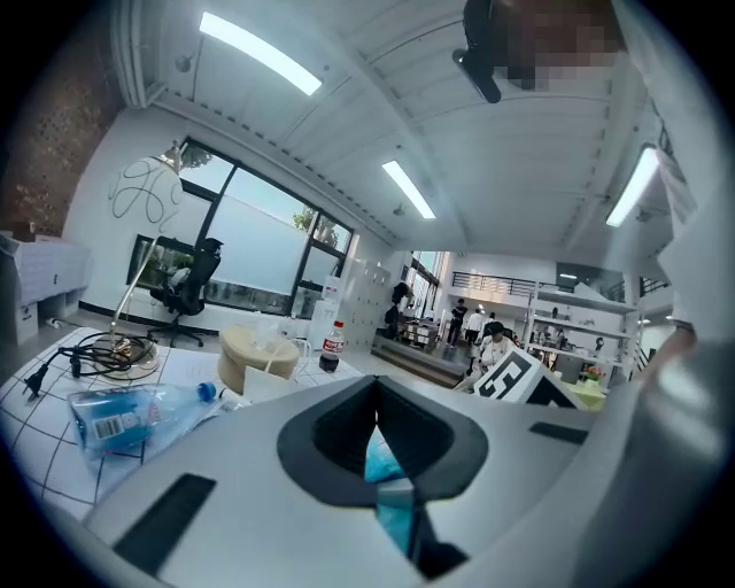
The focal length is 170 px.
[INFO] the surface at [232, 317] depth estimate: 2.12 metres
[INFO] the surface at [356, 148] z-depth: 1.82 metres
[INFO] nearest pick (the surface at [270, 263], the surface at [355, 142]): the surface at [355, 142]
